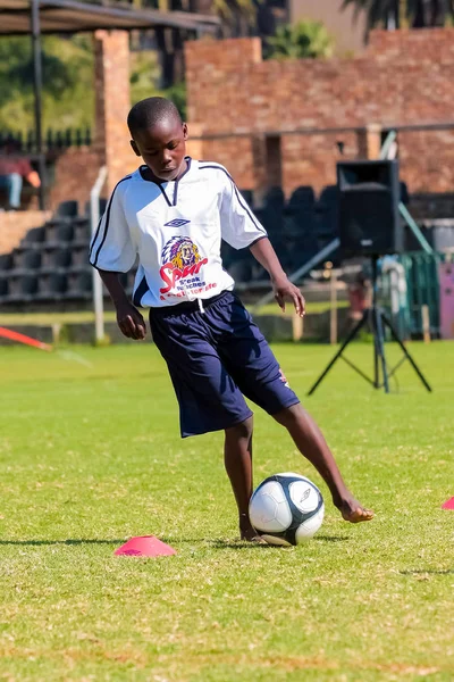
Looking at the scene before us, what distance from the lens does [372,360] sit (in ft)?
72.6

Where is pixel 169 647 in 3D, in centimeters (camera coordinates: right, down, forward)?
(-18, 96, 515)

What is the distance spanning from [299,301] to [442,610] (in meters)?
1.92

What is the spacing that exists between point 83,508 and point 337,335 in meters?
17.9

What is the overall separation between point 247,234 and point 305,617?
7.39 feet

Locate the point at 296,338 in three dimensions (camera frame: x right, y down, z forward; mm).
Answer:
(1153, -47, 27172)

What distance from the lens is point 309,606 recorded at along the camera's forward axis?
572 centimetres

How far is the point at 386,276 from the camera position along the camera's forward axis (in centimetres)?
2623

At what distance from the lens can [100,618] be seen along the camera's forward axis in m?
5.67

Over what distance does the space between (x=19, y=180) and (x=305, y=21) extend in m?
37.5

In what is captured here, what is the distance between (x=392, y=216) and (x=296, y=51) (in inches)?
2097

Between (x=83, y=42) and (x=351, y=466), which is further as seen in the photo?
(x=83, y=42)

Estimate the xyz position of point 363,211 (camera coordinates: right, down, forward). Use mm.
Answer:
(1376, -1296, 16547)

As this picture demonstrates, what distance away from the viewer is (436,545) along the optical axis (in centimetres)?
700

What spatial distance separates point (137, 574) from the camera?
656cm

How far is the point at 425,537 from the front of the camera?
7238mm

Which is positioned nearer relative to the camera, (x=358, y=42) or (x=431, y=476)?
(x=431, y=476)

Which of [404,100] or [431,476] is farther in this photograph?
[404,100]

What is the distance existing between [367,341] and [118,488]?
661 inches

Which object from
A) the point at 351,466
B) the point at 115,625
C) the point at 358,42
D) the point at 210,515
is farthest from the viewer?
the point at 358,42

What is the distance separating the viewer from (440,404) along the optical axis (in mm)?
15133

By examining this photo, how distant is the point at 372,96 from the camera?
41.6 meters

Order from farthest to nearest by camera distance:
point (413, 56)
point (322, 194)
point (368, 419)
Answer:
point (413, 56) → point (322, 194) → point (368, 419)
